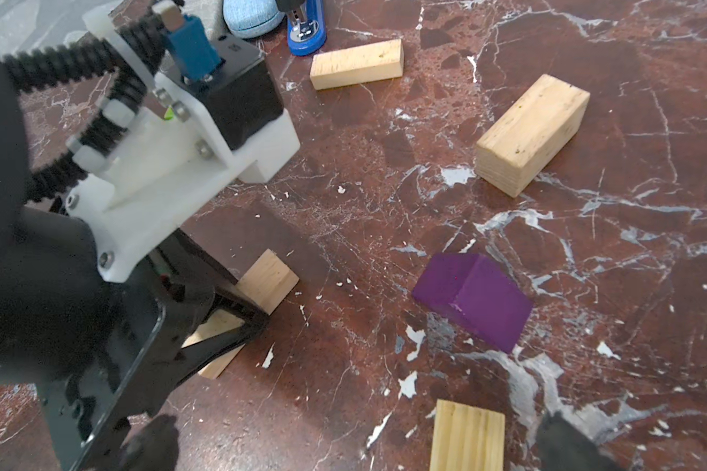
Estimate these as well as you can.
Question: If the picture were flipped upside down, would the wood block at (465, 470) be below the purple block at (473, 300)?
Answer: no

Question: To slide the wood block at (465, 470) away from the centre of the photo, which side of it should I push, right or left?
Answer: left

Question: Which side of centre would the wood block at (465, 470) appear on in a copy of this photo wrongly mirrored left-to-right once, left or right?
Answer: left

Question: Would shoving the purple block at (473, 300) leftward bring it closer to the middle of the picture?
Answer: yes

